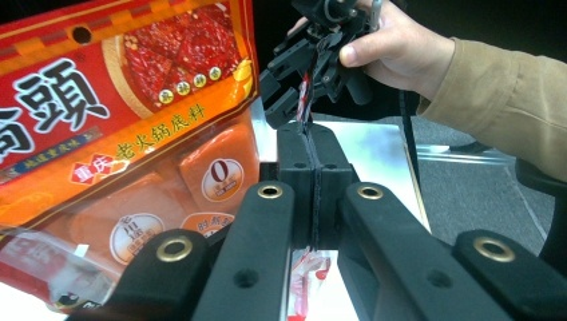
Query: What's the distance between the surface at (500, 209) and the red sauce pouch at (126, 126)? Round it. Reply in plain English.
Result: The red sauce pouch at (126, 126) lies at a distance from the surface at (500, 209) of about 130 centimetres.
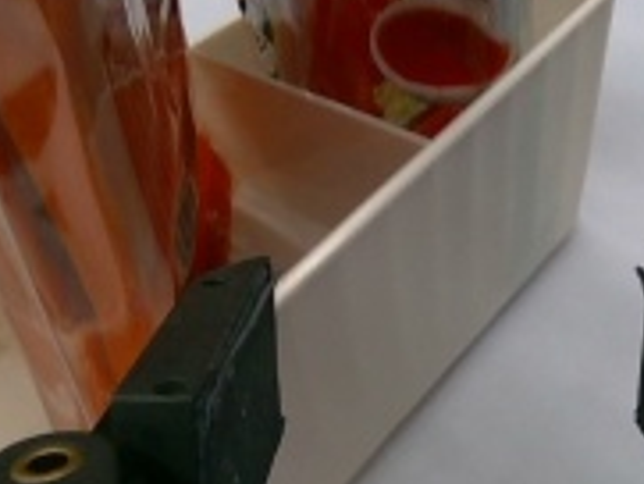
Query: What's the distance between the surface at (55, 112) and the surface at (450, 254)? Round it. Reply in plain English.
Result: The surface at (450, 254) lies at a distance from the surface at (55, 112) of about 10 centimetres.
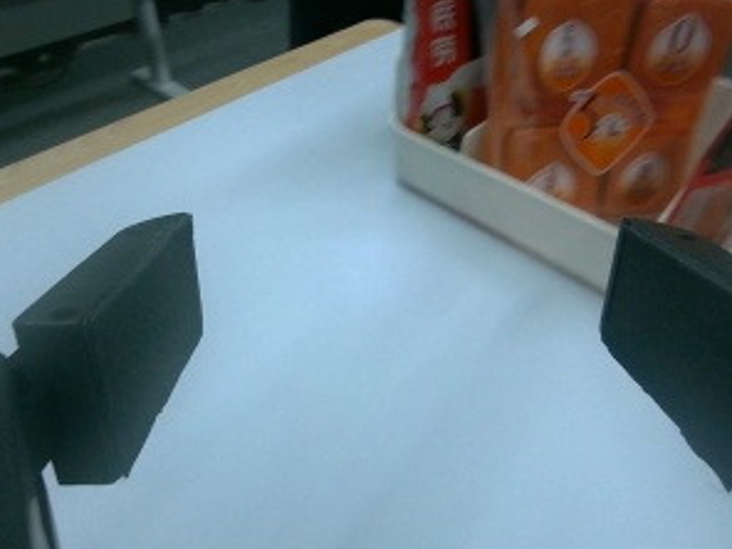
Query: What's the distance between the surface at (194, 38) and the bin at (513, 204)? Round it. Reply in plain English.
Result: The bin at (513, 204) lies at a distance from the surface at (194, 38) of about 219 centimetres.
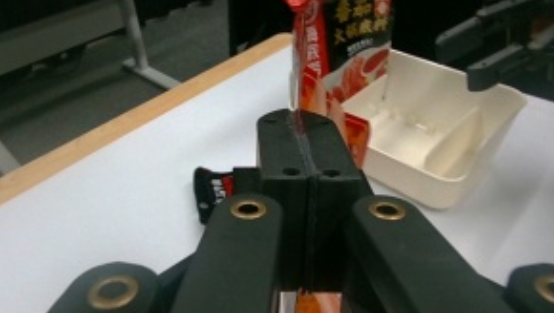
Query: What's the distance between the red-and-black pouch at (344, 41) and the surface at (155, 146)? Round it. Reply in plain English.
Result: The surface at (155, 146) lies at a distance from the red-and-black pouch at (344, 41) of about 27 centimetres.
